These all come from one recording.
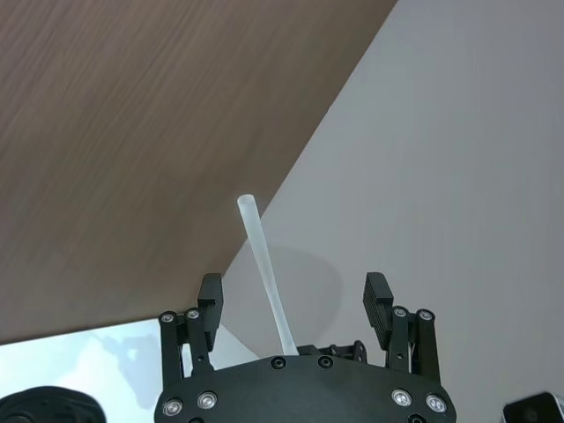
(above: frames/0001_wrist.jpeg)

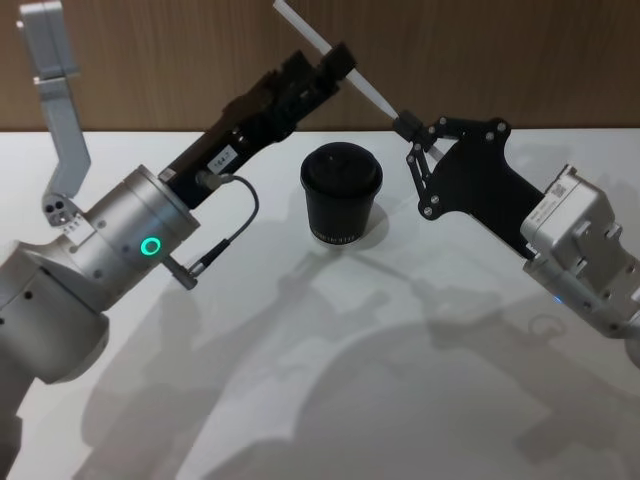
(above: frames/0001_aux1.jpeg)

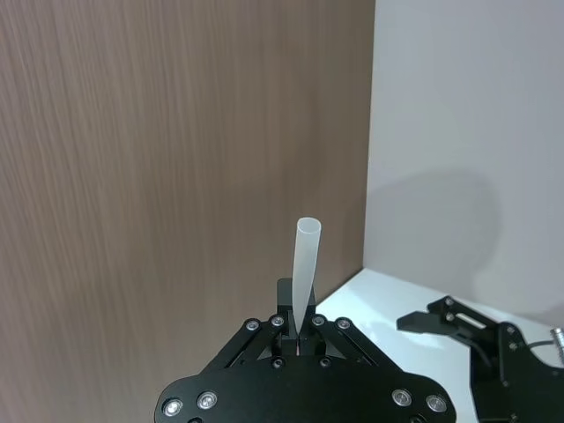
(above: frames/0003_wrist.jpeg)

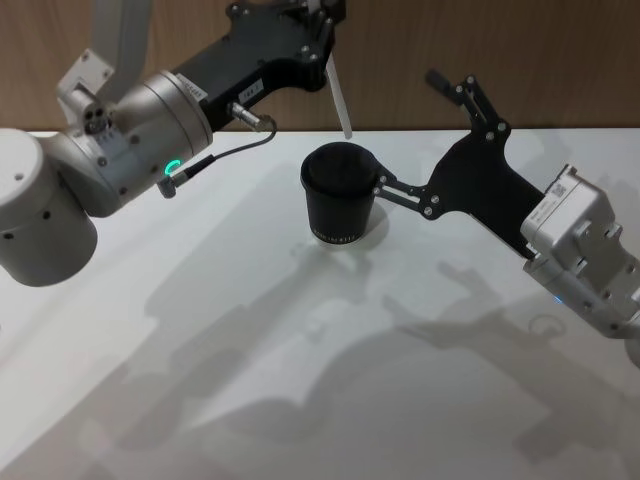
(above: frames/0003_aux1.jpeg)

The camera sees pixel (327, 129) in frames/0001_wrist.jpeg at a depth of 0.748 meters.
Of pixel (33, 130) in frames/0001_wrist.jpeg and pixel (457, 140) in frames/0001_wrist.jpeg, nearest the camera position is pixel (33, 130) in frames/0001_wrist.jpeg.
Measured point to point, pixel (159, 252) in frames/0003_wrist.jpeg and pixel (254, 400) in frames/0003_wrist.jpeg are 0.311 meters apart.
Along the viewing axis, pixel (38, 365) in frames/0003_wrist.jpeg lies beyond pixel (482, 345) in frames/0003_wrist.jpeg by 0.090 meters.
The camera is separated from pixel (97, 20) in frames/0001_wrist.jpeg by 0.298 meters.
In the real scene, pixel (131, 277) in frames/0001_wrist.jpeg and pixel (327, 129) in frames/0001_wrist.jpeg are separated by 0.483 meters, point to point.
